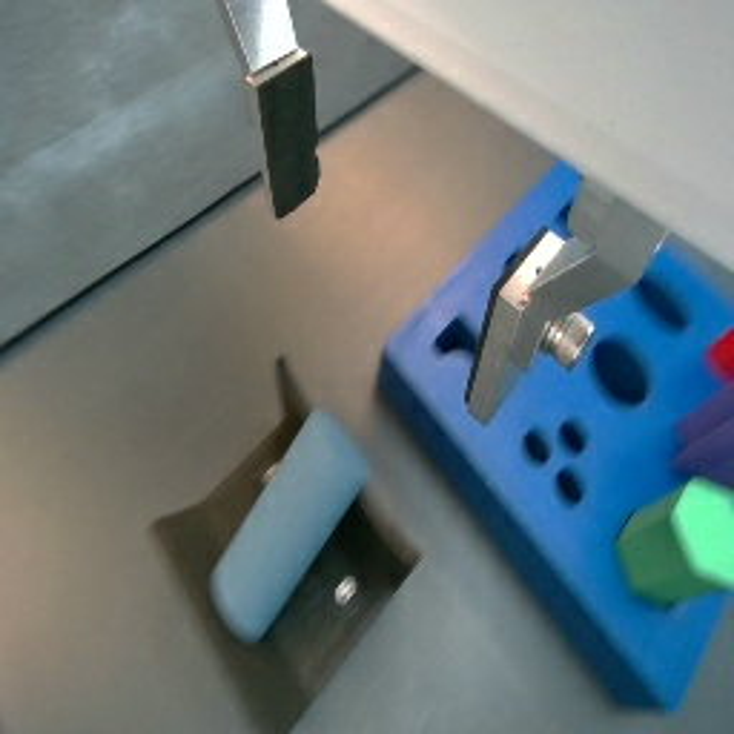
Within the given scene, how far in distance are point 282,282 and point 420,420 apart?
0.149 metres

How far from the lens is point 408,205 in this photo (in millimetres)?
422

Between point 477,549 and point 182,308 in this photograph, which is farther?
point 182,308

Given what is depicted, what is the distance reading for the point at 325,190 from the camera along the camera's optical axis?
42.0 cm

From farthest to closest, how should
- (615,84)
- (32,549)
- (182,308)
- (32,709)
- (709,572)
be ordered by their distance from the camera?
1. (182,308)
2. (32,549)
3. (32,709)
4. (709,572)
5. (615,84)

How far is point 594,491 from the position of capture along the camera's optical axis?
282mm

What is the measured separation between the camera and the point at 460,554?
0.310 m

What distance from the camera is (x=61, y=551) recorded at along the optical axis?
0.951 ft

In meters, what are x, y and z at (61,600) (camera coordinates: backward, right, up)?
(-0.280, -0.188, -0.111)

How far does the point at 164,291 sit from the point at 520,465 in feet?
0.954

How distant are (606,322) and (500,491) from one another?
0.137 m

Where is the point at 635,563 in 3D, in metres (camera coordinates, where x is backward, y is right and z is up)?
(-0.257, 0.160, -0.086)

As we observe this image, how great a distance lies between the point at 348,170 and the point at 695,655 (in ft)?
1.241

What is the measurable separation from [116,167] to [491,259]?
0.301 m

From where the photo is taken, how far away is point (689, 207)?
0.065 metres

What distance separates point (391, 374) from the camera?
31.7 centimetres

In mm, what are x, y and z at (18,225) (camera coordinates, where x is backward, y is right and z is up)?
(-328, -252, 79)

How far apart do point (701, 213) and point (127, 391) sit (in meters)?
0.351

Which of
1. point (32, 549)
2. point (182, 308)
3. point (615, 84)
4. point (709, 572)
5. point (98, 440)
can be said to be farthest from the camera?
point (182, 308)

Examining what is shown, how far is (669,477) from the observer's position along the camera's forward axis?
0.290m

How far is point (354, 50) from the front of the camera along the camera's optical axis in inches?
17.73

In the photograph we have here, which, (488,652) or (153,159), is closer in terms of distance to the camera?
(488,652)

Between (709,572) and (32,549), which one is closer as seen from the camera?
(709,572)
